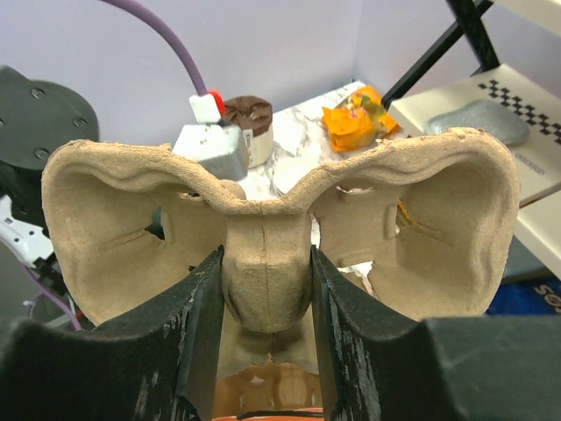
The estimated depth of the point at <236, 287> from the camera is 134 mm.
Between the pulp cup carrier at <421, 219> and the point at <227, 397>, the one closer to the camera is the pulp cup carrier at <421, 219>.
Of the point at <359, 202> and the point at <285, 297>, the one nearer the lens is the point at <285, 297>.
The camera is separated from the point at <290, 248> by 131 mm.
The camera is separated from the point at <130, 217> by 165 mm.
